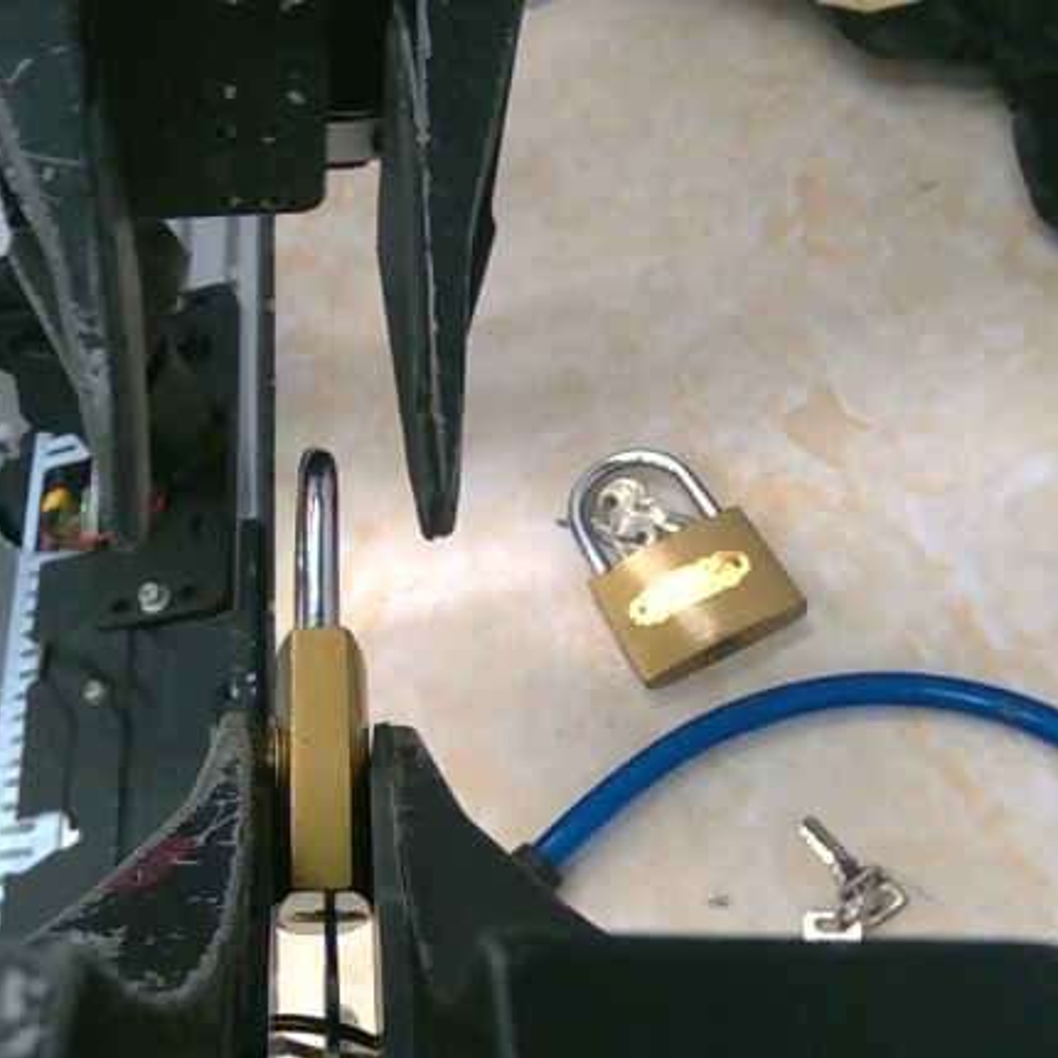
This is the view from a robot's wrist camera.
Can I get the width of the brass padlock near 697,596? Close to 6.6 cm.
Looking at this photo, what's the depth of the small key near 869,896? Approximately 35.3 cm.
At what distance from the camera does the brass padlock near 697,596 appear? About 40.2 cm from the camera.
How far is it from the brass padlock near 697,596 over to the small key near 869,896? Roughly 12.0 cm.
